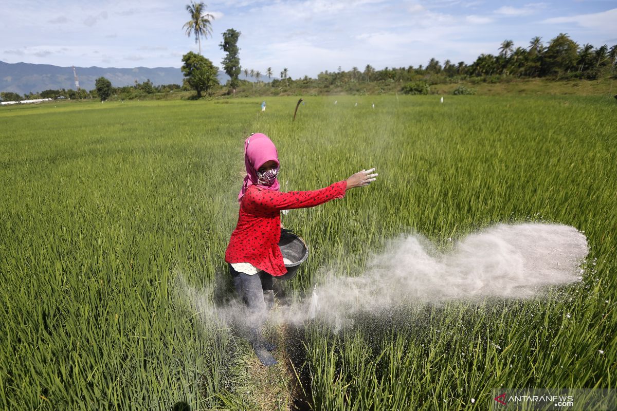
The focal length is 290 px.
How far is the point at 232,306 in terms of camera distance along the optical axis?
1855mm

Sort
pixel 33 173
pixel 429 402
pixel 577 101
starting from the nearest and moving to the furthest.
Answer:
pixel 429 402
pixel 33 173
pixel 577 101

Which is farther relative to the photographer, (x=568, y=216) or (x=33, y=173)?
(x=33, y=173)

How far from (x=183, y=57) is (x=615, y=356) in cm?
4962

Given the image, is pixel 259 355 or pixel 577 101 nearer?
pixel 259 355

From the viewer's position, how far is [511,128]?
21.2 feet

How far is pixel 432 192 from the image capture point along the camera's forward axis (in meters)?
3.01

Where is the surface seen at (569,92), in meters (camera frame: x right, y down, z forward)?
(20.68, -8.93, 23.20)

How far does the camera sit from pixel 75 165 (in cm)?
471

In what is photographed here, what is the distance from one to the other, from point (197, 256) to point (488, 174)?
3266 mm

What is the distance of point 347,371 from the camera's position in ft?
4.56

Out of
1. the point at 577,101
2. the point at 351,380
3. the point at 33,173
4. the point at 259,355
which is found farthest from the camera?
the point at 577,101

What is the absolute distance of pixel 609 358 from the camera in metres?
1.12

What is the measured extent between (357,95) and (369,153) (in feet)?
81.4

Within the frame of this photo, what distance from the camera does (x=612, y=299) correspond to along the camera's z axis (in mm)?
1520

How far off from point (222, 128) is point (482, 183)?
7383mm

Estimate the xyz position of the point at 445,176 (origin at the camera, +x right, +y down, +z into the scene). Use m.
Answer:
(1.64, -0.35, 3.51)

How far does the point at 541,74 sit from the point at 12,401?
40536 millimetres

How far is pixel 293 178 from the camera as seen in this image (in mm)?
3844

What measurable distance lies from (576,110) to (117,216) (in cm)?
1222

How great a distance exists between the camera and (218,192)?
352 centimetres

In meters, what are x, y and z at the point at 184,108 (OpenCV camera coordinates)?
(-8.34, -6.54, 19.69)

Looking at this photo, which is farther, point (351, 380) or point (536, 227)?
point (536, 227)
